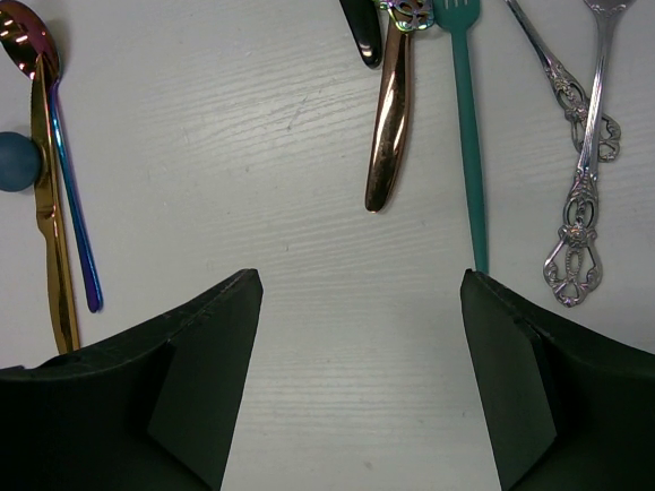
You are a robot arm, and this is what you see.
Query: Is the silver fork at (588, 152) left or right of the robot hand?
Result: right
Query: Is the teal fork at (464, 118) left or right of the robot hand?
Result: right
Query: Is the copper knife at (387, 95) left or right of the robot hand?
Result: right
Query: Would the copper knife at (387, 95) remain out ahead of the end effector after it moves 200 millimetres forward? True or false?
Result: false
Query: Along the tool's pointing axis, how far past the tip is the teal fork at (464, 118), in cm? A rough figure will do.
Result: 10 centimetres
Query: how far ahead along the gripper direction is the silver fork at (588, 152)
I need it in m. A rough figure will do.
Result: 0.08 metres
